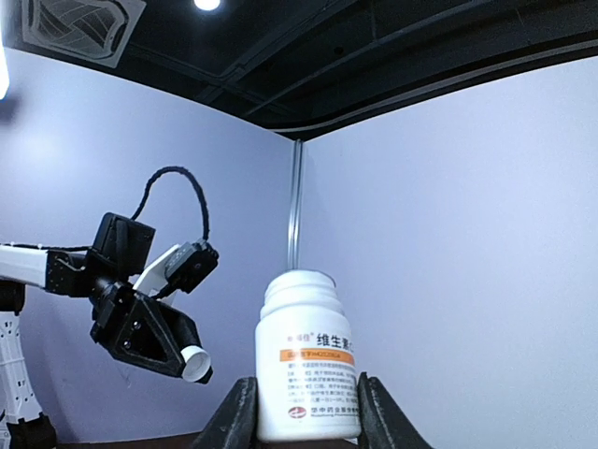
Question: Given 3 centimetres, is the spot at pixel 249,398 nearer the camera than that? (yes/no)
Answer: No

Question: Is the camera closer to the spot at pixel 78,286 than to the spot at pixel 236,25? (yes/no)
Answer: Yes

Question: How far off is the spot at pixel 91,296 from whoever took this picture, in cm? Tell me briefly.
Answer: I'd estimate 32.8 centimetres.

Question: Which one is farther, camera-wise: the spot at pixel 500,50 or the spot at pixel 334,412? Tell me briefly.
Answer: Farther: the spot at pixel 500,50

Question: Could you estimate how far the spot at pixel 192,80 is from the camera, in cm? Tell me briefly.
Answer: The camera is 297.7 centimetres from the spot at pixel 192,80.

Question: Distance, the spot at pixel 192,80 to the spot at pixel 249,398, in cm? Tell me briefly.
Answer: The distance is about 347.7 centimetres.

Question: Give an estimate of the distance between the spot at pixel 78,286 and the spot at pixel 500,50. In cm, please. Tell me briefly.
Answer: My estimate is 292.7 centimetres.

